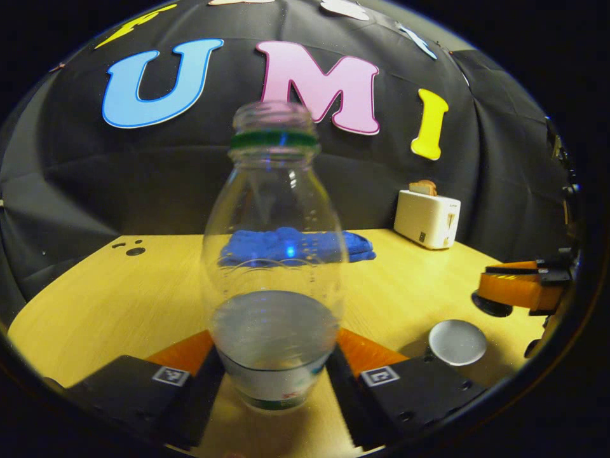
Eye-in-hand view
How far away from the viewer does pixel (x=128, y=359) sit?
[A] 9 mm
[B] 51 mm
[C] 15 mm
[D] 28 mm
[B]

is pixel (x=324, y=344) nearer to camera compared to pixel (x=359, y=116)
[A] No
[B] Yes
[B]

If you stretched a string from pixel (x=324, y=344) straight to pixel (x=203, y=96), how long would it be?
[A] 771 mm
[B] 539 mm
[C] 377 mm
[B]

